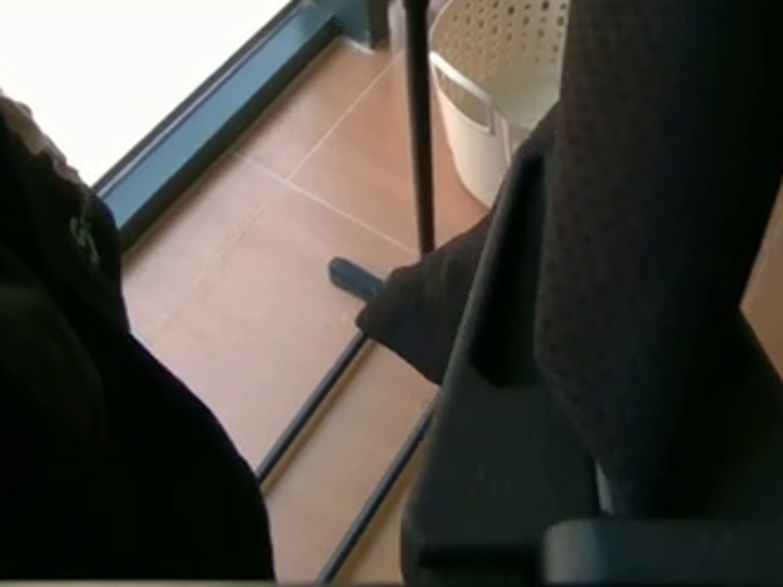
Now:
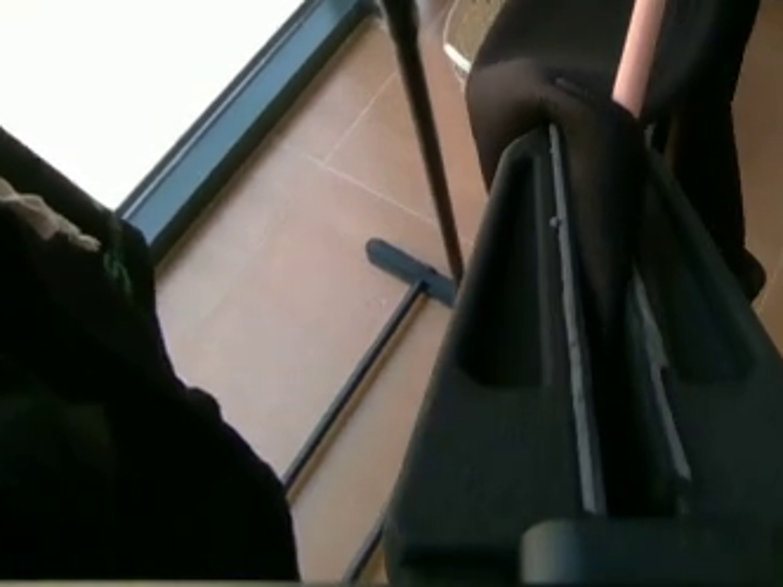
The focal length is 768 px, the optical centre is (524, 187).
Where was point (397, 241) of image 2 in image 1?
[364, 263]
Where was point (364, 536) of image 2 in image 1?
[315, 574]
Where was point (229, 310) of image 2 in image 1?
[177, 328]
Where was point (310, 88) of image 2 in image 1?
[275, 104]
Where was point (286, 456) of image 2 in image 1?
hidden
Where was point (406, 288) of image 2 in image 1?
[370, 311]
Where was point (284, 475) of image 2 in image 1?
hidden
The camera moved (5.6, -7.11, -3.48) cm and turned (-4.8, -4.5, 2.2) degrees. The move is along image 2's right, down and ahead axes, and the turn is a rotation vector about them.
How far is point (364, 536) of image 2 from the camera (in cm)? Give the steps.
In image 1: (315, 574)
Lens distortion: small
Without the rotation = (315, 574) rotated by (4.8, 4.5, -2.2) degrees = (398, 497)
Shift in y = 497 − 536 = -39 px
Pixels from centre = 497 − 187 = 310 px
Depth = (focal length × move down − pixels from centre × move ahead) ÷ shift = (768 × (-7.11) − 310 × (-3.48)) ÷ (-39) = (-5460.48 − (-1078.8)) ÷ (-39) = -4381.68 ÷ (-39) = 112.4 cm
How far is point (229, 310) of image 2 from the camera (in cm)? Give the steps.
In image 1: (177, 328)
Lens distortion: small
Without the rotation = (177, 328) rotated by (4.8, 4.5, -2.2) degrees = (255, 270)
Shift in y = 270 − 310 = -40 px
Pixels from centre = 270 − 187 = 83 px
Depth = (focal length × move down − pixels from centre × move ahead) ÷ shift = (768 × (-7.11) − 83 × (-3.48)) ÷ (-40) = (-5460.48 − (-288.84)) ÷ (-40) = -5171.64 ÷ (-40) = 129.3 cm
